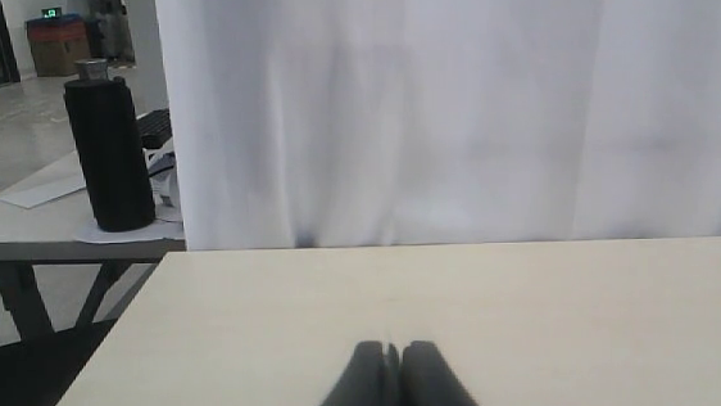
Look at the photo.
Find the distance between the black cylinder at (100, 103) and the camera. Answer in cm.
69.0 cm
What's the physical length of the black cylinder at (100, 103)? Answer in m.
0.170 m
